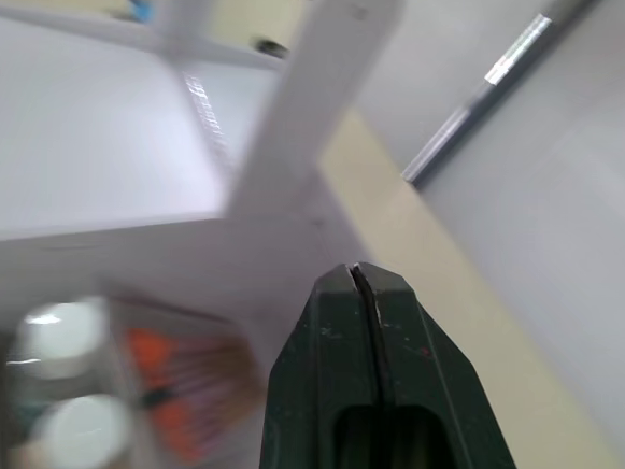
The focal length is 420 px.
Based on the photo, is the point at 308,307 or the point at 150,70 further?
the point at 150,70

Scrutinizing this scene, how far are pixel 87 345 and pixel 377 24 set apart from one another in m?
0.153

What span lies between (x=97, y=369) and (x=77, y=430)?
3.7cm

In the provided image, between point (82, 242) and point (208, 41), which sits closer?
point (82, 242)

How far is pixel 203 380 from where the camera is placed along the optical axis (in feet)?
0.827

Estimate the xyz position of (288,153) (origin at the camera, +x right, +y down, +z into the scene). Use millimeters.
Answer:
(-10, -35, 183)

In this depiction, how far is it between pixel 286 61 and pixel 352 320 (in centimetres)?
10.4

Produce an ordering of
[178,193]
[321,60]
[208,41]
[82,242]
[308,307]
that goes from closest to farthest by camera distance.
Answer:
[308,307] < [321,60] < [82,242] < [178,193] < [208,41]

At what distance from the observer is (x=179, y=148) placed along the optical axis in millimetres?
228

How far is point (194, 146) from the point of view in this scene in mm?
233

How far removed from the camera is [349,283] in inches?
3.07

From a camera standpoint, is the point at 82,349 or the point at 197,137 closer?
the point at 82,349

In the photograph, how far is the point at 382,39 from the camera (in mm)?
149

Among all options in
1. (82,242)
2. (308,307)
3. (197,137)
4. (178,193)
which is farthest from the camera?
(197,137)

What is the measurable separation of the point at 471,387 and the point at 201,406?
0.705ft

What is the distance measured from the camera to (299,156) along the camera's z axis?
189 mm

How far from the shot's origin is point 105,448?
0.132 m

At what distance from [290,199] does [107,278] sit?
9.5cm

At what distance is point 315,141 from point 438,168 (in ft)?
2.027

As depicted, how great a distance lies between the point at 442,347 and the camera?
6.6 centimetres

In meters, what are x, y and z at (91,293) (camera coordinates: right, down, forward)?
(-0.104, 0.028, 0.200)

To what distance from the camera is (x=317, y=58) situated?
0.472 feet

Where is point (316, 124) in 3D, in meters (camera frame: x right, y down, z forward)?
(0.002, -0.045, 0.174)
